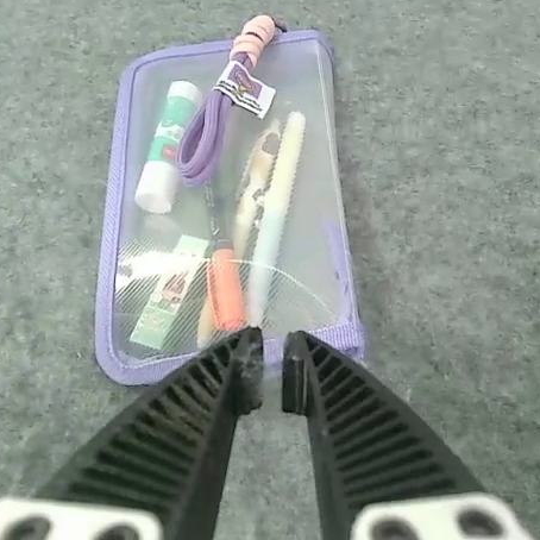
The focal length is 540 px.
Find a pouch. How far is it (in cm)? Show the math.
Location: (319, 196)
Edges: (104, 220), (340, 194)
Size in pixels = √((340 − 104)² + (220 − 194)²) = 237 px
Actual size ≈ 13.1 cm
Distance from the camera = focal length × actual size / size in pixels = 540 × 13.1 / 237 = 29.8 cm
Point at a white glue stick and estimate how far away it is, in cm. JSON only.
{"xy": [162, 148], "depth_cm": 30.3}
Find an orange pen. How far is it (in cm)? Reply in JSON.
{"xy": [223, 299], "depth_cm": 24.5}
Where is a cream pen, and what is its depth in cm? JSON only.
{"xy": [275, 207], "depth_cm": 29.6}
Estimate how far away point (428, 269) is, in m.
0.273
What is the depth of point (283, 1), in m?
0.390
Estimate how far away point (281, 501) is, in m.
0.219
